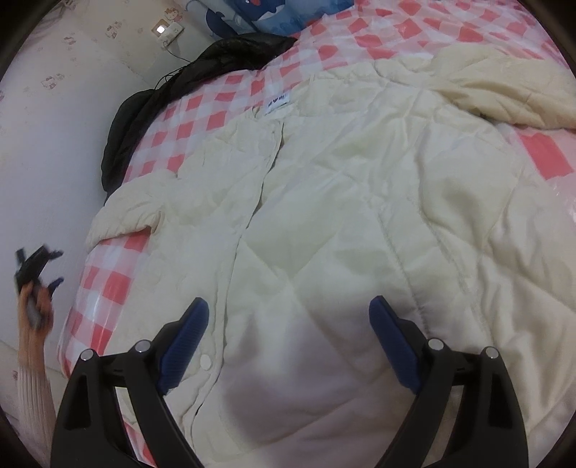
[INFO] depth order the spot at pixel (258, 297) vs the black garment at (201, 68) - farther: The black garment at (201, 68)
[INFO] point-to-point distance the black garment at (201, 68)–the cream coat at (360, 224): 73.5 centimeters
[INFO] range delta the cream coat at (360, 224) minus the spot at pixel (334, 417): 4.6 centimeters
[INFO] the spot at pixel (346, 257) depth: 12.5 centimeters
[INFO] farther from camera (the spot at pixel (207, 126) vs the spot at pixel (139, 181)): The spot at pixel (207, 126)
